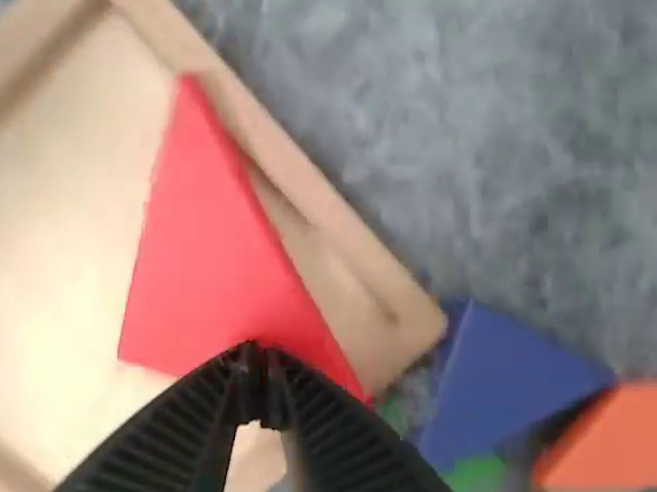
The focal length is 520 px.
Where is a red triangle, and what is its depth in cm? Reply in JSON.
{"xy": [216, 264], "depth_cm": 12.5}
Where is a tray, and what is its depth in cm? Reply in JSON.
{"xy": [314, 247], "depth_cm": 13.0}
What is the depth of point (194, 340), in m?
0.130
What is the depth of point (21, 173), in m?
0.126
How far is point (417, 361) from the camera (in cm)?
13.7
